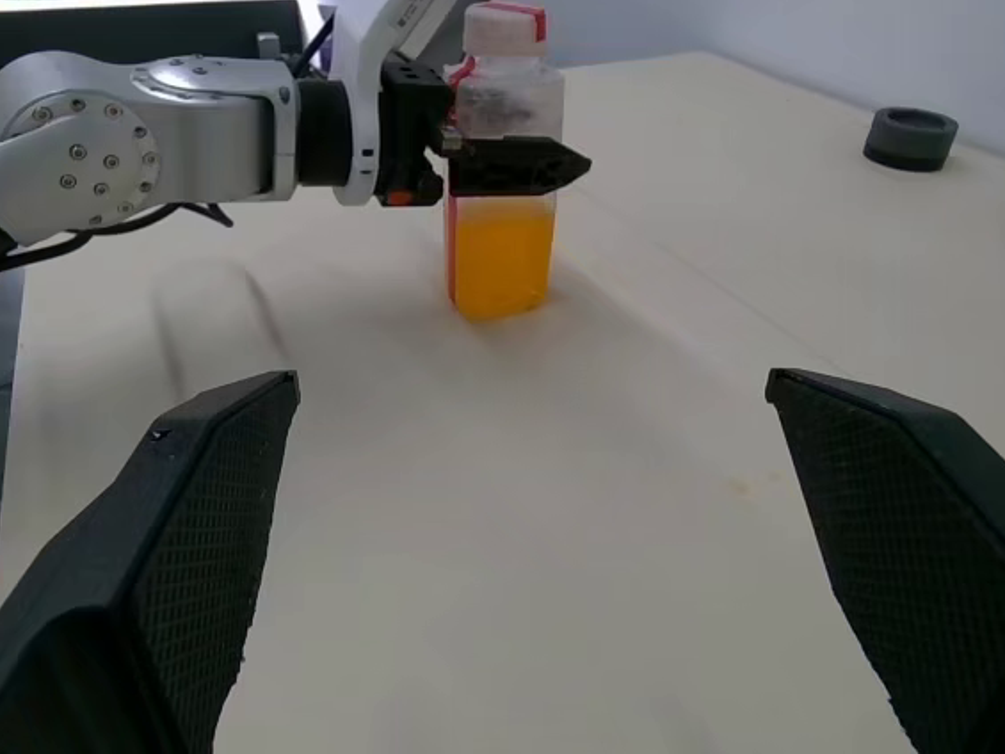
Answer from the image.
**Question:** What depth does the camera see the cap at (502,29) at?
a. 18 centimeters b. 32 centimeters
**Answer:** b

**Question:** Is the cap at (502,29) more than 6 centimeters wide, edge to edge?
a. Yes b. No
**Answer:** b

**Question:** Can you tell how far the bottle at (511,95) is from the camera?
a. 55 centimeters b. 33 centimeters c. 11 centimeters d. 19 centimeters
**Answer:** b

